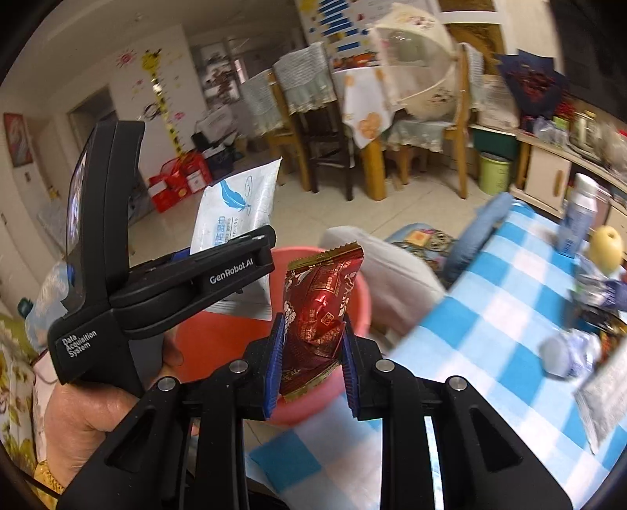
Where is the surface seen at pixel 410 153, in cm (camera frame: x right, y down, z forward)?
(65.3, -73.0, 146.6)

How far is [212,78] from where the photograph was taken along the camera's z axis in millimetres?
2814

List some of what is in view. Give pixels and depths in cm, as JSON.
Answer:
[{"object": "crinkled red foil wrapper", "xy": [319, 314], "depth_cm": 10.8}, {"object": "red plastic bin", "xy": [219, 345], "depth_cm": 28.2}]

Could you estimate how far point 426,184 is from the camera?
142.2cm

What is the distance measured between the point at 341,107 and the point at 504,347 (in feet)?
3.884

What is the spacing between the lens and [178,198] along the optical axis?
2.447 m

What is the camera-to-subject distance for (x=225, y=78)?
2.955 metres

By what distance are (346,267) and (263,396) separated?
0.243 ft

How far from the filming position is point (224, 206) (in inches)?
8.01

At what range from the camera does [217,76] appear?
2.852 m

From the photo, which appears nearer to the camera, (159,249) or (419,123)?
(419,123)

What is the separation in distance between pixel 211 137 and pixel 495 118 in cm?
293.0

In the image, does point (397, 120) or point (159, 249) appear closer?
point (397, 120)

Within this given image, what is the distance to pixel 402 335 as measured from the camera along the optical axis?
33.1cm

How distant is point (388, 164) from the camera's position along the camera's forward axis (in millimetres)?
1615

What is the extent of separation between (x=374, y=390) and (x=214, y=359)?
0.264 meters

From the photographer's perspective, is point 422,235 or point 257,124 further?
point 257,124

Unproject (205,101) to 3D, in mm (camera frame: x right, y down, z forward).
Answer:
(-1444, -2068, 2424)
